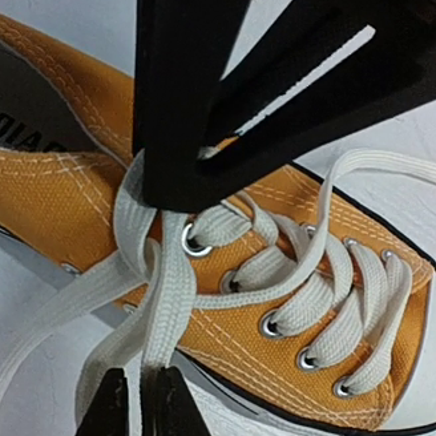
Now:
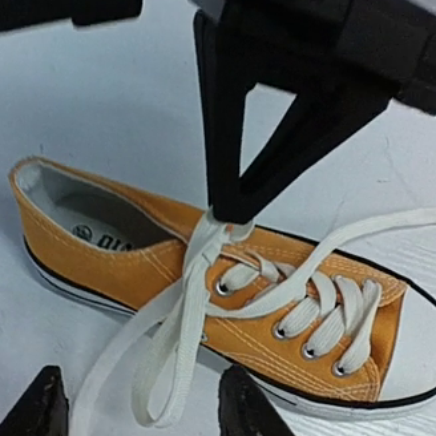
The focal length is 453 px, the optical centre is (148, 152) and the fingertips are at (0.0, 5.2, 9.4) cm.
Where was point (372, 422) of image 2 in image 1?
out of view
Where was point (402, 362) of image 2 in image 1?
[422, 381]
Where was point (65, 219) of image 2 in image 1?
out of view
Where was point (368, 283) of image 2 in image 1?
[393, 259]
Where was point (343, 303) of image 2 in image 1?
[363, 288]
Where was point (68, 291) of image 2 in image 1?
out of view
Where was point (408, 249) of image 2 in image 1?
[415, 204]
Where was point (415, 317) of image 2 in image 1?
out of view
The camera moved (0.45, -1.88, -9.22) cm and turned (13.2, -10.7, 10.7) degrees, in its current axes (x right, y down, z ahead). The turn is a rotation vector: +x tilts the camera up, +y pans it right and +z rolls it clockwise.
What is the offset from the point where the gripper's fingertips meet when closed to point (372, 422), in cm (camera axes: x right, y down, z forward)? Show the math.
Match in image 1: out of view, so can't triangulate
Depth by eye ≈ 19.2 cm
Right of the camera ≈ 12.0 cm
Down from the camera ≈ 14.4 cm
Offset = (right, down, depth) − fingertips = (12.0, 14.4, 19.2) − (0.0, 5.2, 9.4) = (12.0, 9.2, 9.8) cm
Between the fingers? no
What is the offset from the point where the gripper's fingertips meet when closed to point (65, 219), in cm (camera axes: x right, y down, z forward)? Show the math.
Match in image 1: out of view, so can't triangulate
Depth by eye ≈ 25.7 cm
Right of the camera = (x − centre x) × depth / focal length = (65 − 148) × 25.7 / 453 = -4.7 cm
Down from the camera = (y − centre y) × depth / focal length = (219 − 152) × 25.7 / 453 = 3.8 cm
Offset = (right, down, depth) − fingertips = (-4.7, 3.8, 25.7) − (0.0, 5.2, 9.4) = (-4.7, -1.4, 16.3) cm
Between the fingers? no
